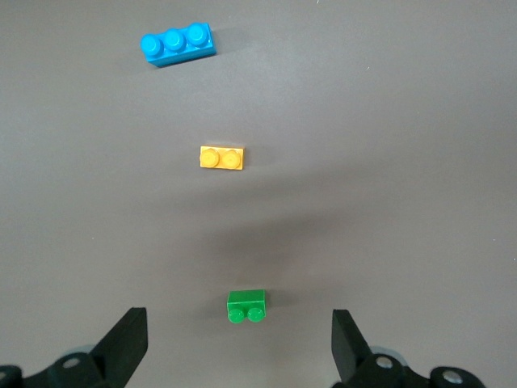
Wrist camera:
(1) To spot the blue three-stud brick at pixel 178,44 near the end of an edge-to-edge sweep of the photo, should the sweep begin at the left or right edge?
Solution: Right
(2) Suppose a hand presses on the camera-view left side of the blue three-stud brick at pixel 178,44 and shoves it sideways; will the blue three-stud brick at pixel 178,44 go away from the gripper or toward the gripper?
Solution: Toward the gripper
